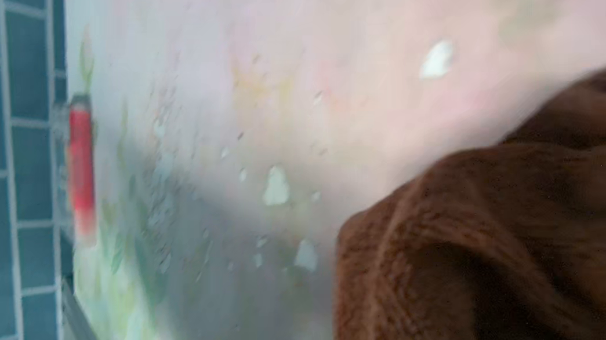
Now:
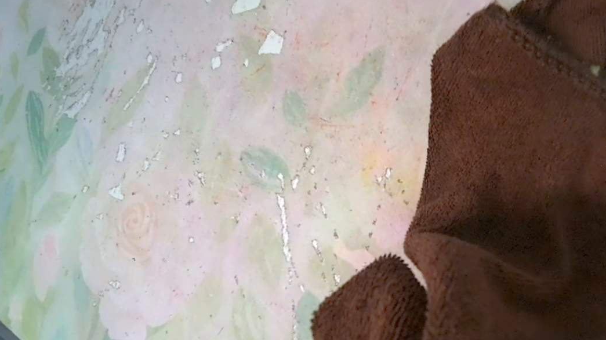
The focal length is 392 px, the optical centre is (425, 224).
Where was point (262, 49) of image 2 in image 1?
[297, 260]
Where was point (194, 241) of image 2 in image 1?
out of view
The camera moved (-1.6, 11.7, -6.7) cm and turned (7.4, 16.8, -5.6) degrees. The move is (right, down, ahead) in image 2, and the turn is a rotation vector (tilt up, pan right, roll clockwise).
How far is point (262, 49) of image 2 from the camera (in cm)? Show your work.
Match in image 1: (297, 260)
Lens distortion: small, but non-square pixels can throw off triangulation
Estimated depth ≈ 21.3 cm
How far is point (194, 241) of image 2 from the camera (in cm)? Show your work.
Match in image 1: out of view, so can't triangulate
Estimated depth ≈ 22.1 cm
